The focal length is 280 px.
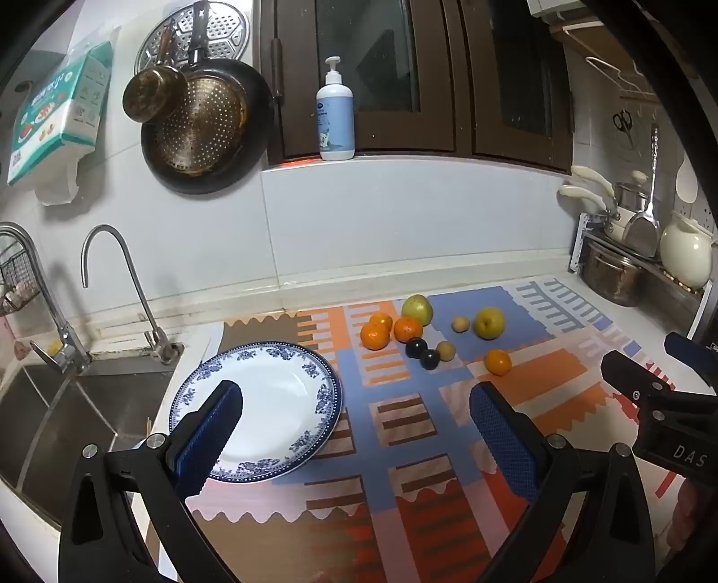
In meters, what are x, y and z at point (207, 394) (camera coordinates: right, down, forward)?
(-0.195, 0.117, 0.310)

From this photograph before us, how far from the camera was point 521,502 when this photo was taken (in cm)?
17.0

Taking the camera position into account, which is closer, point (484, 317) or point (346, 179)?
point (484, 317)

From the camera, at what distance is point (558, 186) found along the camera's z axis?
1.539 feet

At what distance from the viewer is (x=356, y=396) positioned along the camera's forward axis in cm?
31.1

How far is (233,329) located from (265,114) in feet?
1.145

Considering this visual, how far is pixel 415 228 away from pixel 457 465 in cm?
38.6

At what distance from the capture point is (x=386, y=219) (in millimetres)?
457

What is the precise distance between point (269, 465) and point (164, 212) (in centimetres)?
42.0

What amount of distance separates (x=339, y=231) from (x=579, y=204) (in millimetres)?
617

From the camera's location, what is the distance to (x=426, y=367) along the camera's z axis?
0.340 metres

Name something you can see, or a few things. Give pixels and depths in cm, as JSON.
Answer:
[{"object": "plate", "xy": [287, 395], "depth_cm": 31.3}]

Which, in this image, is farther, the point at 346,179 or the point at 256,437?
the point at 346,179

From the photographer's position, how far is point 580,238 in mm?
505

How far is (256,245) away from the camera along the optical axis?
436 mm

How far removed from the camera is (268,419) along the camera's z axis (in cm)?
28.1

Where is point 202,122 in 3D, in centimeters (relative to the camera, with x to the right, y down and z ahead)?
(-21.6, -25.7, 28.0)

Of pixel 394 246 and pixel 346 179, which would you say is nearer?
pixel 346 179
